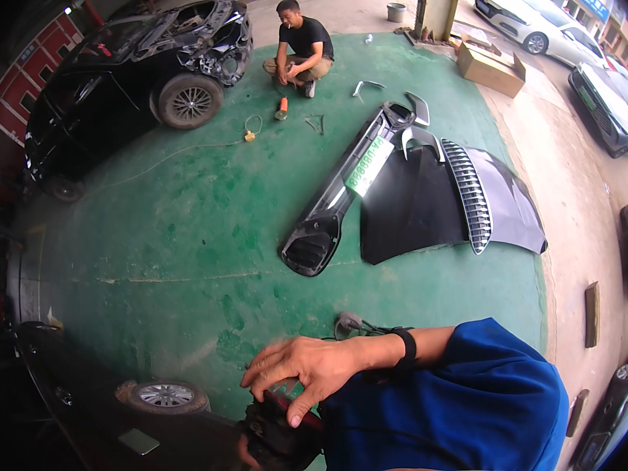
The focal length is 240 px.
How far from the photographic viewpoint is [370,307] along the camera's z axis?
4.508ft

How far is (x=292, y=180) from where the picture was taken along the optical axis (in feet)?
5.35

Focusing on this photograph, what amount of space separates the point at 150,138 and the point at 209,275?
4.789 feet

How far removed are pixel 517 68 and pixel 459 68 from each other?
68.5 cm

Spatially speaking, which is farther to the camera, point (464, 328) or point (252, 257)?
point (252, 257)

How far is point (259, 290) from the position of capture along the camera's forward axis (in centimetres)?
148.9

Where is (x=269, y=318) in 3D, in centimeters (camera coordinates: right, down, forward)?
(-27.7, 51.7, 141.9)

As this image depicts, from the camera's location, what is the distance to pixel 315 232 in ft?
4.69

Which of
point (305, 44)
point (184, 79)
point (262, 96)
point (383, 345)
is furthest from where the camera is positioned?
point (262, 96)

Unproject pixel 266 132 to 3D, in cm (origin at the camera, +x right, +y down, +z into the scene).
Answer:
(-38.6, -81.2, 177.0)

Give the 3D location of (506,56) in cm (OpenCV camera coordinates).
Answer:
(222.4, -204.6, 148.9)

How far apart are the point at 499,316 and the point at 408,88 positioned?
6.419ft

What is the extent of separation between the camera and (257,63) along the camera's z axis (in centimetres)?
195.7

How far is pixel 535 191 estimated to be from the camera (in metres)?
1.38

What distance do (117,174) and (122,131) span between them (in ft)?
1.52

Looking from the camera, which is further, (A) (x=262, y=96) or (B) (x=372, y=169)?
(A) (x=262, y=96)

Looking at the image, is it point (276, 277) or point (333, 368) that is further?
point (276, 277)

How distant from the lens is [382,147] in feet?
4.67

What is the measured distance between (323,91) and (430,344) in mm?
2067

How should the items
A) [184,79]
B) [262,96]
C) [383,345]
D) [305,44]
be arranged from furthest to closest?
[262,96] → [305,44] → [184,79] → [383,345]

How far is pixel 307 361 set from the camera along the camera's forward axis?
0.27 metres

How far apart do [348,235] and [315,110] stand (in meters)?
1.07

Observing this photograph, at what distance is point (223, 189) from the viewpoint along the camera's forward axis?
5.547 ft
